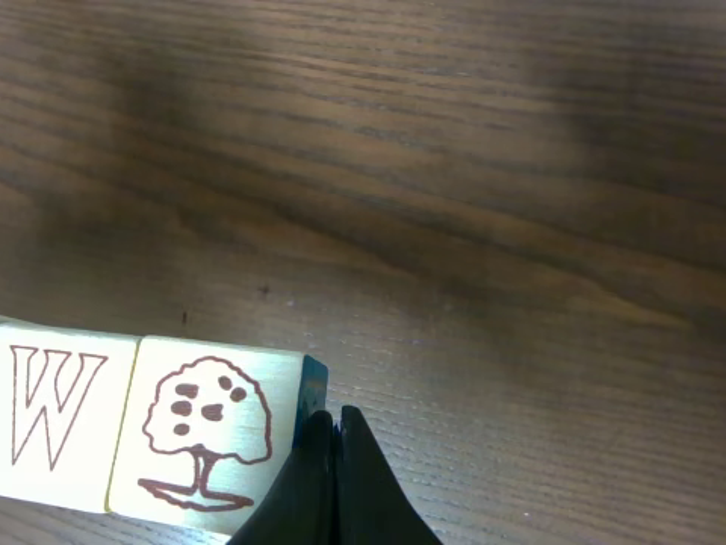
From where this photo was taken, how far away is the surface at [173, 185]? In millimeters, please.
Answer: 220
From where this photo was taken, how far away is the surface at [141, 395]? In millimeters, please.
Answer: 82
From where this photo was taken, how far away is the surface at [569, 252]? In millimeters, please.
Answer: 197
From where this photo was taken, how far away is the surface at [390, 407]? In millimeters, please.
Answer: 194
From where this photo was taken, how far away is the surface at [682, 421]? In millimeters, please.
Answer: 183
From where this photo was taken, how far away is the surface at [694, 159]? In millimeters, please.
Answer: 199
